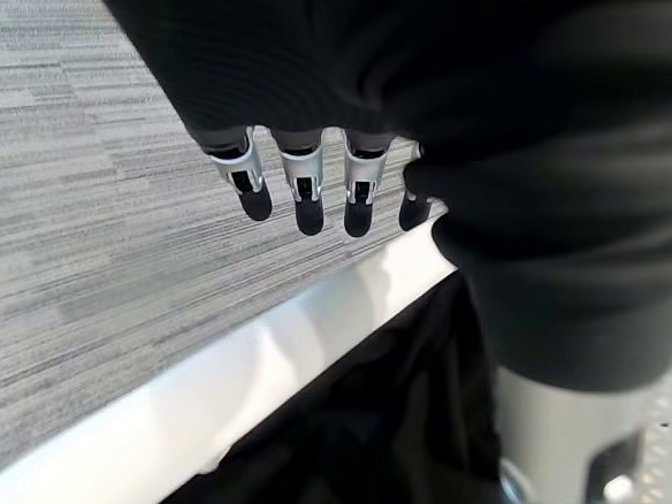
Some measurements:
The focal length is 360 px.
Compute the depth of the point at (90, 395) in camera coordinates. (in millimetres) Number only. 509
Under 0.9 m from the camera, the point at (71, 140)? yes
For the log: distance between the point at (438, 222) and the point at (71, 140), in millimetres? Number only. 794
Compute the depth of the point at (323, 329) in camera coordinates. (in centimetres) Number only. 18.6
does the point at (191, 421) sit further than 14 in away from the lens no
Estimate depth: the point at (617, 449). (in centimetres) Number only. 6.2
